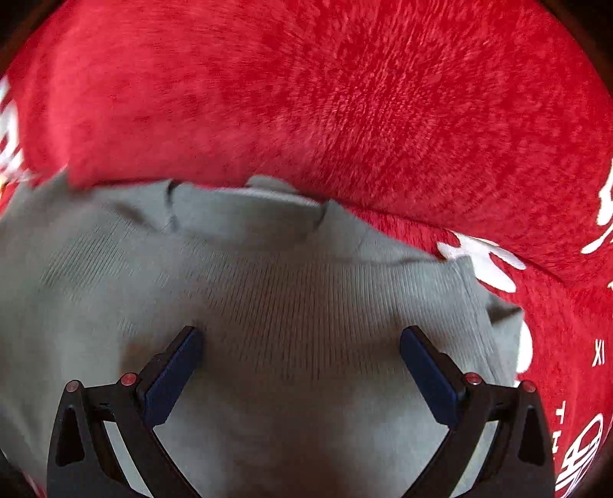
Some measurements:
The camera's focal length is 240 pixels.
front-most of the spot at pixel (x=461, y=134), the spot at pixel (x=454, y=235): the spot at pixel (x=461, y=134)
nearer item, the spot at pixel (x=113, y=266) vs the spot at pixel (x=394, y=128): the spot at pixel (x=394, y=128)
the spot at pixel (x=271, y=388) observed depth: 10 cm
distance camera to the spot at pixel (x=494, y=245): 18 cm
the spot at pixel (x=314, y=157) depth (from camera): 13 cm
